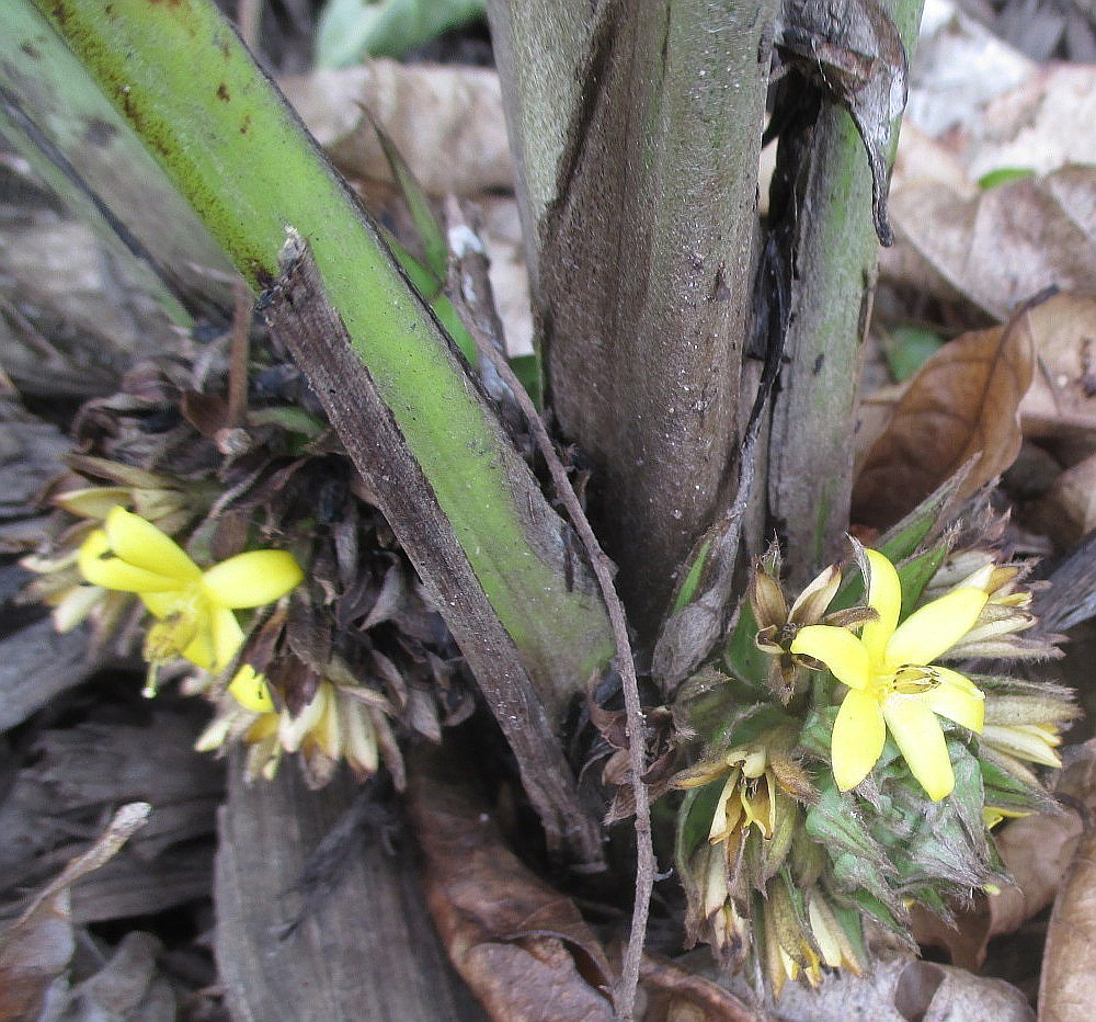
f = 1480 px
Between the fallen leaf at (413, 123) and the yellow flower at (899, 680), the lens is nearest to the yellow flower.
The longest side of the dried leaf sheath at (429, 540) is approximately eighty-eight millimetres.
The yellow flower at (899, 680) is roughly thirty-one millimetres across.
